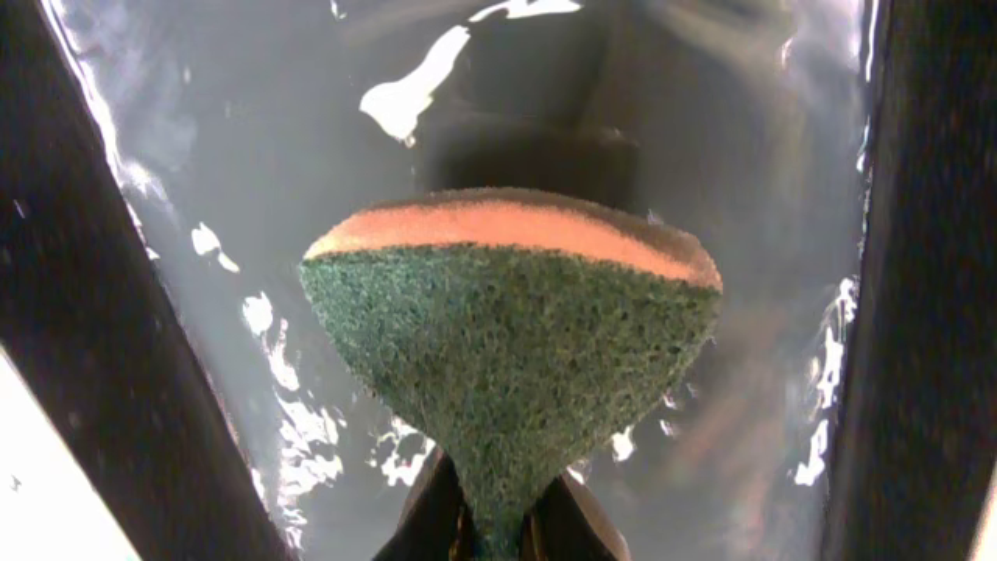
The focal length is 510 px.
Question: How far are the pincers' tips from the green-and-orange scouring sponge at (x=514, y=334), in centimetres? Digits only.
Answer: 4.0

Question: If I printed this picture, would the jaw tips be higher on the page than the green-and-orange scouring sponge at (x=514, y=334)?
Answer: no

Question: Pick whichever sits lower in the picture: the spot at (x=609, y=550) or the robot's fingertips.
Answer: the spot at (x=609, y=550)

